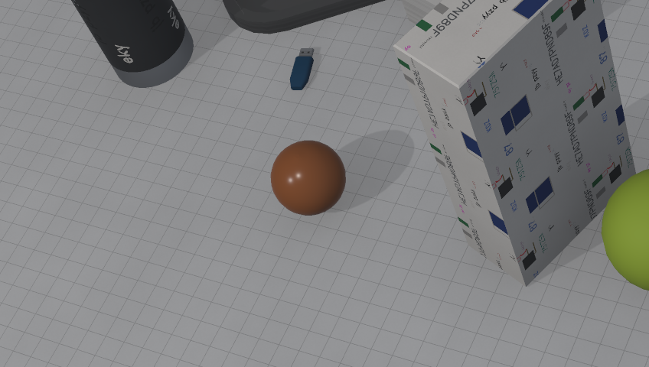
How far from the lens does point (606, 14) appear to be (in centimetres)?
84.9

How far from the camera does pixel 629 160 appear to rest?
769 mm

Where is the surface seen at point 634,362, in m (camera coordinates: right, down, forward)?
(0.145, 0.084, 0.725)

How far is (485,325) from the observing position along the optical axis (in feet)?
2.488

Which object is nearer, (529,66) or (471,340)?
(529,66)

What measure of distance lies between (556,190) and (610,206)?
0.027m

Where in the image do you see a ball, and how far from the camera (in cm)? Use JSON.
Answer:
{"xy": [308, 177], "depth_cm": 79.6}

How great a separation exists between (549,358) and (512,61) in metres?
0.162

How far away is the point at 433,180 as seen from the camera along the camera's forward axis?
0.817m

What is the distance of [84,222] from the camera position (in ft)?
2.846

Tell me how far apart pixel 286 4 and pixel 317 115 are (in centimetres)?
8.8

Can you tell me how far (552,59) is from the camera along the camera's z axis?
0.674 m

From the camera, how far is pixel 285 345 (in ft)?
2.573

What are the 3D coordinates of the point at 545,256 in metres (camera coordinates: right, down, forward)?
(0.109, 0.036, 0.761)

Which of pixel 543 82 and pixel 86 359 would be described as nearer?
pixel 543 82

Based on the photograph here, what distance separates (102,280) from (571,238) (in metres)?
0.255

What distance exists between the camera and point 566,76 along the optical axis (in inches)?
27.13

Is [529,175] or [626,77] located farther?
[626,77]
